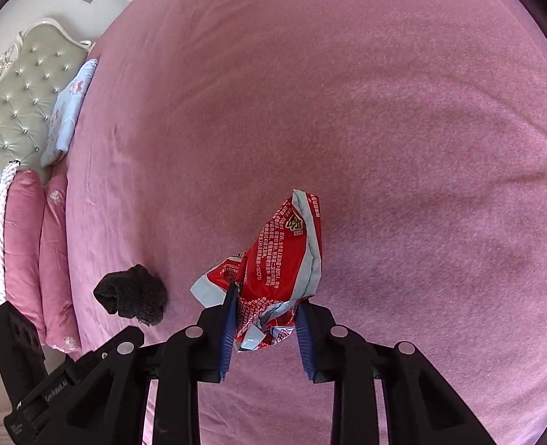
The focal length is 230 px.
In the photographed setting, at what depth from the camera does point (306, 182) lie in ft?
0.434

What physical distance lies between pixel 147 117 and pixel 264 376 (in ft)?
1.008

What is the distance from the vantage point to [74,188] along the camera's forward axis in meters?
0.472

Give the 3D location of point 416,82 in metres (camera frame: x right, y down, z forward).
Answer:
(0.085, -0.083, 0.097)

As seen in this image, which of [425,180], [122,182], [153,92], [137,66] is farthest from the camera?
[137,66]

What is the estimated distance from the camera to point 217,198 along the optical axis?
16.7 centimetres

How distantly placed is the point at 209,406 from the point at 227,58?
347 millimetres

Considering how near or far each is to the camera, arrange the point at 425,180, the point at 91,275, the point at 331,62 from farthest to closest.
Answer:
the point at 91,275
the point at 331,62
the point at 425,180

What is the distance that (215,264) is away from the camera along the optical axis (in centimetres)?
16.7

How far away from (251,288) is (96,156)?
472 millimetres

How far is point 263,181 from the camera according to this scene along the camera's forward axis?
14.7cm

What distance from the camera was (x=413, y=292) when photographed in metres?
0.099

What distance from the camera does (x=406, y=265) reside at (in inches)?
4.04

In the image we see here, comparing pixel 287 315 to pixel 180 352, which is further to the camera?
pixel 287 315

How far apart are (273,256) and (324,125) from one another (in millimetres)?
84

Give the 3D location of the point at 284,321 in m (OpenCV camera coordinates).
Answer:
(0.006, 0.047, 0.101)

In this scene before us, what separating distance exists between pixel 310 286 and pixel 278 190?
0.222 feet

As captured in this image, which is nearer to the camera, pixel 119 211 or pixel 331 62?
pixel 331 62

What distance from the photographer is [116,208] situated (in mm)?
274

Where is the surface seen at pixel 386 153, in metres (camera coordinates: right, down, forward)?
(0.061, -0.038, 0.109)

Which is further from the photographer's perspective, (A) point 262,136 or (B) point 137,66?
(B) point 137,66

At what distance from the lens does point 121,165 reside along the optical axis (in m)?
0.269

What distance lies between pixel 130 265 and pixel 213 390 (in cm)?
18.2
